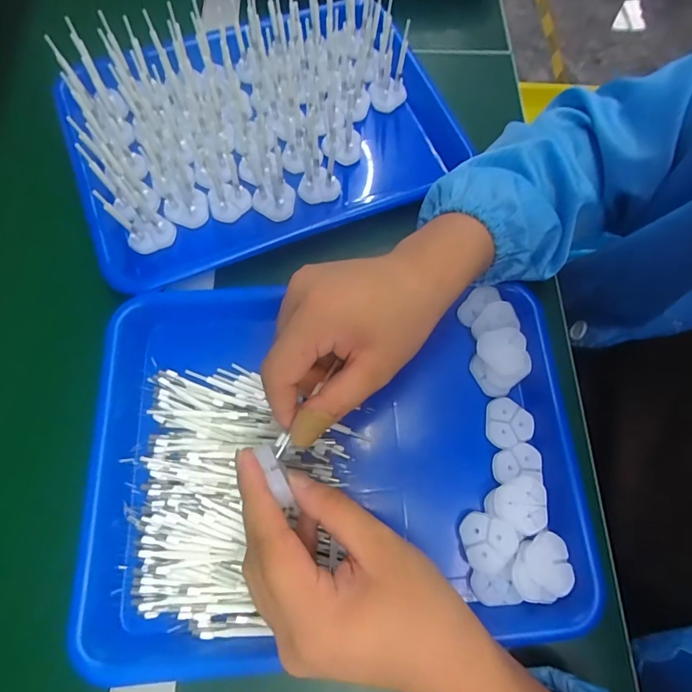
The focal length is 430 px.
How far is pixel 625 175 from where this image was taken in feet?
0.992

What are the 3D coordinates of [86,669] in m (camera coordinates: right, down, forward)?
(-0.149, 0.186, 0.258)

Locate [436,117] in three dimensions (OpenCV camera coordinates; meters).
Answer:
(0.091, -0.229, 0.424)

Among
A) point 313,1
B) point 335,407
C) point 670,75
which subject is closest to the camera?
point 335,407

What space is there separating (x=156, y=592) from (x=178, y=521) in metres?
0.043

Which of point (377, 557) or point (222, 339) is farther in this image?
point (222, 339)

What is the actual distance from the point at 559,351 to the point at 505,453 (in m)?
0.104

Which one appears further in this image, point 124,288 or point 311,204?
point 311,204

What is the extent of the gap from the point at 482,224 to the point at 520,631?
0.261 metres

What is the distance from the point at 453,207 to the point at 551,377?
0.153 metres

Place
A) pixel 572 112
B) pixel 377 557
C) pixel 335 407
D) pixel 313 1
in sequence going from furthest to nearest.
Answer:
pixel 313 1, pixel 572 112, pixel 335 407, pixel 377 557

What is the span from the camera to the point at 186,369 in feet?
1.101

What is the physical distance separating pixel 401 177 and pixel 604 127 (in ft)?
0.564

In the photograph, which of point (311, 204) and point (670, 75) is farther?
point (311, 204)

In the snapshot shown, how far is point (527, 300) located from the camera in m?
0.343

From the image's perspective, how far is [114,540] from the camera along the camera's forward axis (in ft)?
0.973

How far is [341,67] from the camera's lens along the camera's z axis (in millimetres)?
411

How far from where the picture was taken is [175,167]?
1.254 ft

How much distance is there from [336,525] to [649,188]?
0.309m

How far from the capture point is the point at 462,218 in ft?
0.949

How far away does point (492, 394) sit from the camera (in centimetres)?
33.2

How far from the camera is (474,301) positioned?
342 millimetres

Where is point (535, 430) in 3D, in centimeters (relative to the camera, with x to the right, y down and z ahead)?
(14.3, 6.4, 32.3)
